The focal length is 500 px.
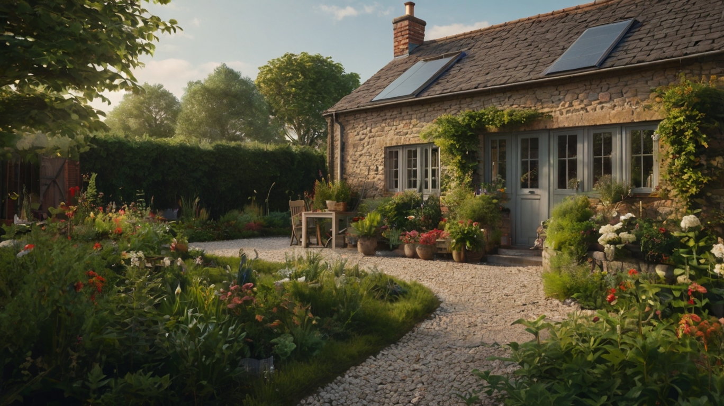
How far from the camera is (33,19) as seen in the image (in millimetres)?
3625

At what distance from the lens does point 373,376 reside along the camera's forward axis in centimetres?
364

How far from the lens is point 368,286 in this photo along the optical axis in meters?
5.51

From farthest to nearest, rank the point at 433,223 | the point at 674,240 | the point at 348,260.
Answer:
the point at 433,223
the point at 348,260
the point at 674,240

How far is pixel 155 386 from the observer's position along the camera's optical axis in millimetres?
2619

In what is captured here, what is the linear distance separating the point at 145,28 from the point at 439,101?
7.20 m

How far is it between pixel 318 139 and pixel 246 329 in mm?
31555

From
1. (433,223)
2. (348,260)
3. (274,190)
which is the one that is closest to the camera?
(348,260)

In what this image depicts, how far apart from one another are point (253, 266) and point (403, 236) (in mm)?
3318

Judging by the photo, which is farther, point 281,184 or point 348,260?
point 281,184

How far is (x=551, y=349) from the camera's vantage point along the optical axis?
10.1ft

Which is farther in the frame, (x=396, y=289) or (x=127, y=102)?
(x=127, y=102)

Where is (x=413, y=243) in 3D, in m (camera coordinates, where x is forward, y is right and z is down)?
(9.10, 0.95, 0.75)

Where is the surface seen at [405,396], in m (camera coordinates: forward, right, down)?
(3.32, 0.29, 1.30)

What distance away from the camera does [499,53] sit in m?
11.0

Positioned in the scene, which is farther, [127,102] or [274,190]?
[127,102]

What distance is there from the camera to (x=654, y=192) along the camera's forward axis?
7.95m

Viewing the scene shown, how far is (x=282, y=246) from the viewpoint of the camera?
10891 millimetres

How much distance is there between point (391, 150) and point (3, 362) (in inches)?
387

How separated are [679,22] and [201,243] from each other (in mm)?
10487

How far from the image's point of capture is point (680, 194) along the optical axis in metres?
7.46

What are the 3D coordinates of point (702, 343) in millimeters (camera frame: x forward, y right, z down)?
(3125, 2147, 889)

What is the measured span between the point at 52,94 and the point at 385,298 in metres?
3.91
